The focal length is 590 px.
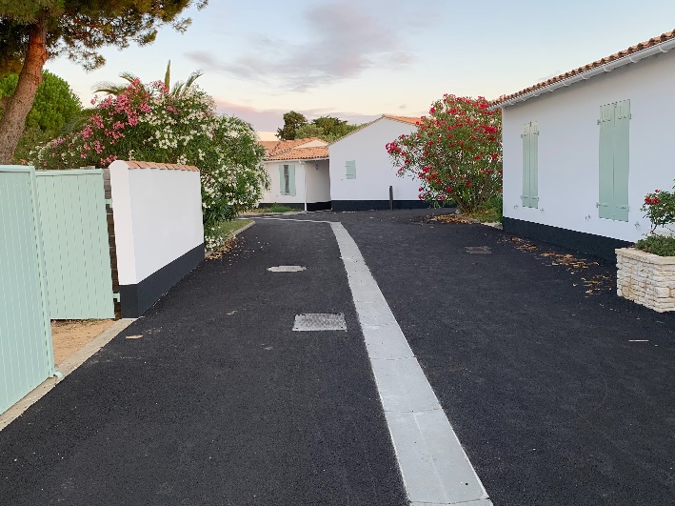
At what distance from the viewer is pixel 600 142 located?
10.9 metres

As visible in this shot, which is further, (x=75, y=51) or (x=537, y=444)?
(x=75, y=51)

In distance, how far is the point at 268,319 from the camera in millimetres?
7201

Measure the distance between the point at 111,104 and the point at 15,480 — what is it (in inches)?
384

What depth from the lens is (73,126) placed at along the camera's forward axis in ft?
43.3

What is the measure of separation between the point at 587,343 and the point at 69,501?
4756mm

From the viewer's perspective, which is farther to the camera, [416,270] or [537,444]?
[416,270]

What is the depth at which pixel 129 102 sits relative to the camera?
11735 mm

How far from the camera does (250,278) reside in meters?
10.2

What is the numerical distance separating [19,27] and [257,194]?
6341 mm

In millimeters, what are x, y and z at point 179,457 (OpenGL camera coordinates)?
(-978, -1266, -3658)

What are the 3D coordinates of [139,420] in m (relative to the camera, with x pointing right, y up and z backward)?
(-1.43, -1.21, -4.27)

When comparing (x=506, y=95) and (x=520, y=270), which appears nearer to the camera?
(x=520, y=270)

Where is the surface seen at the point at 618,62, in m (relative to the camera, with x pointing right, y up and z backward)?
(4.46, 3.03, -9.29)

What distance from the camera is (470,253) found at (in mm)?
12321

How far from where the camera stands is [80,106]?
30356 millimetres

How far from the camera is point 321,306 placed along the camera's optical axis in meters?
7.90

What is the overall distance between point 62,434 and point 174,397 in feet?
2.84

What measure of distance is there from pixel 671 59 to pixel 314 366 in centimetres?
739

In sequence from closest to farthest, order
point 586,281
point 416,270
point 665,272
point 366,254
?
point 665,272
point 586,281
point 416,270
point 366,254

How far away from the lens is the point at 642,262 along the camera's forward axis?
7164 millimetres

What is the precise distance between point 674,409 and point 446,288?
4.72m

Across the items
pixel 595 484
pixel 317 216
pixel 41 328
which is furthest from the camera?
pixel 317 216
